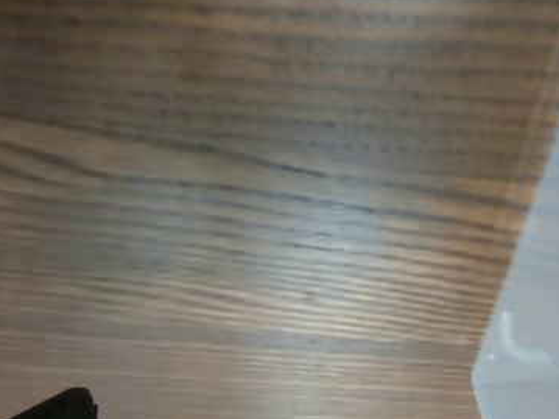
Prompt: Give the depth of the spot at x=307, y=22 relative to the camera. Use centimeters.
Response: 12.4 cm

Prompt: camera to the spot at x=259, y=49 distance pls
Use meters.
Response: 0.128 m

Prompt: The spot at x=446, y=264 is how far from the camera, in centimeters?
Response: 16.6 cm

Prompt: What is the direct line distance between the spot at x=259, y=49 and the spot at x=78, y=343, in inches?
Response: 4.9 in

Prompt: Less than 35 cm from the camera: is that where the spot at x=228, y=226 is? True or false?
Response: true

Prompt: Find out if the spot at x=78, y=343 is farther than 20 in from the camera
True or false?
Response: false

